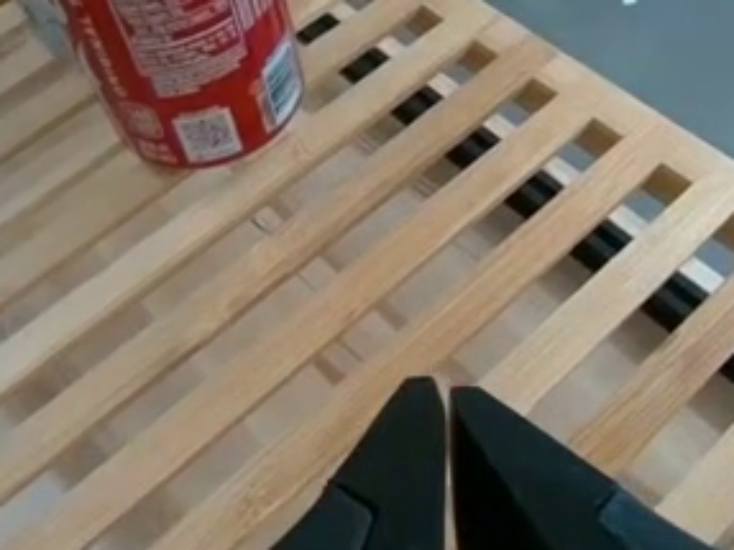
Which is closest to the camera between the spot at pixel (643, 8) and the spot at pixel (103, 147)?
Answer: The spot at pixel (103, 147).
depth of the spot at pixel (116, 308) relative to the spot at pixel (430, 466), how much more
[m]
Answer: It's 0.174 metres deeper.
Guess how far the spot at pixel (305, 147) is from the lens. [m]
Answer: I'd estimate 0.273 metres.
distance from the spot at pixel (643, 8) to the spot at pixel (116, 308) in m?
Answer: The distance is about 1.705 metres.
what depth is the spot at pixel (249, 11) at
[m]
Answer: About 0.225 metres.
I want to know how far the spot at pixel (249, 11) is from the spot at pixel (430, 466). [m]
Answer: Roughly 0.177 metres.
Along the viewing direction, how far away is the spot at pixel (338, 441) in m?
Answer: The depth is 0.223 metres.
Please give distance of the spot at pixel (305, 147) from the spot at pixel (338, 441). [m]
Answer: Looks like 0.101 metres.
